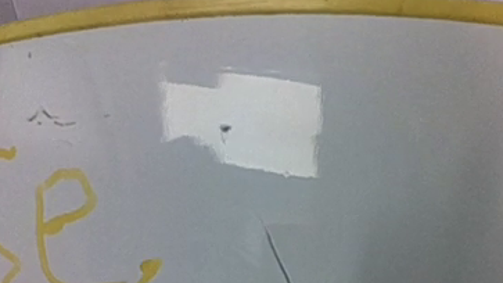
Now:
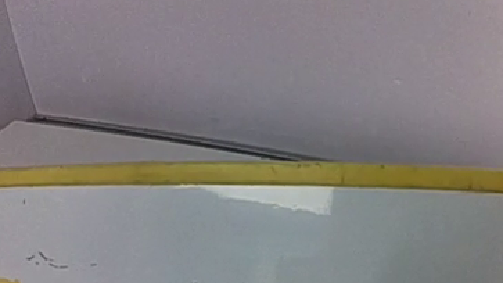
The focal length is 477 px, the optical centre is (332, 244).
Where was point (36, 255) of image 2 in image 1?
[39, 115]
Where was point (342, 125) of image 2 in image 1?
hidden
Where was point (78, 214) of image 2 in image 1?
[93, 60]
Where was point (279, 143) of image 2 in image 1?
hidden
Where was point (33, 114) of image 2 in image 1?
hidden
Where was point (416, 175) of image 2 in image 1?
[478, 10]
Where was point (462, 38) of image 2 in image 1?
out of view
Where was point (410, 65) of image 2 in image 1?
out of view
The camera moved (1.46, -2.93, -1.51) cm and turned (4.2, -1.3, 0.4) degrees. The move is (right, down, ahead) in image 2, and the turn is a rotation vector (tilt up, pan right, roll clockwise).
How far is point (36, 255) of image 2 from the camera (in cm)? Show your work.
Match in image 1: (39, 115)
Lens distortion: too large to triangulate
Estimated depth: about 12.7 cm
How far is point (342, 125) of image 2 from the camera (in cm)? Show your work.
Match in image 1: hidden, so can't triangulate
Estimated depth: about 50.2 cm
